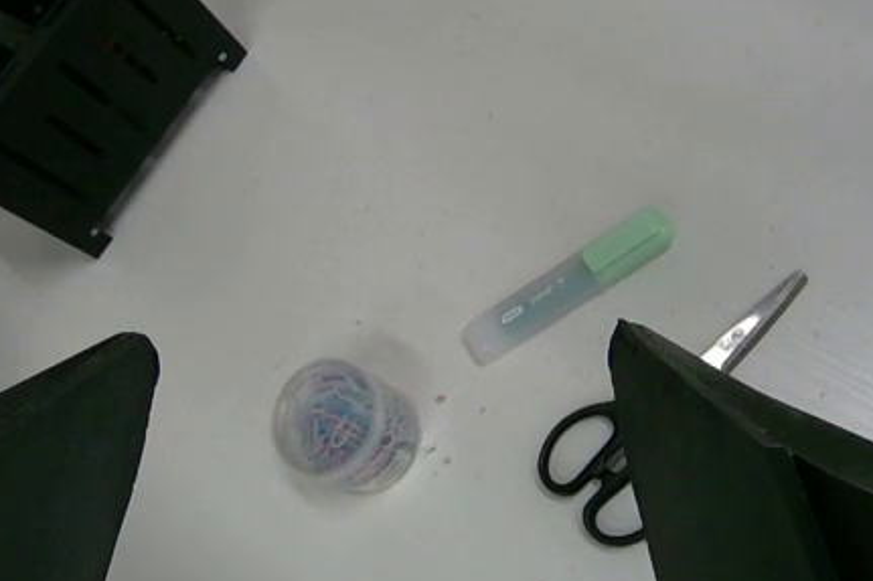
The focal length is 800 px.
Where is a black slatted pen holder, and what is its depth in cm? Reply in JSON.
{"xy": [63, 96], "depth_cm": 49.6}
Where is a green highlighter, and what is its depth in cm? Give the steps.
Location: (568, 282)
Edge pixels: (468, 352), (669, 219)
Apparent size = √((669 − 468)² + (352 − 219)²) = 241 px
Real size ≈ 12.4 cm
Distance = focal length × real size ÷ apparent size = 800 × 12.4 ÷ 241 = 41.2 cm
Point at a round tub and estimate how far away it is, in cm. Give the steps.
Location: (347, 426)
Edge pixels: (279, 392), (409, 466)
Apparent size = √((409 − 279)² + (466 − 392)²) = 150 px
Real size ≈ 7.6 cm
Distance = focal length × real size ÷ apparent size = 800 × 7.6 ÷ 150 = 40.5 cm
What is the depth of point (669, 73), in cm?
44.7
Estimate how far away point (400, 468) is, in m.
0.41
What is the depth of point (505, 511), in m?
0.39
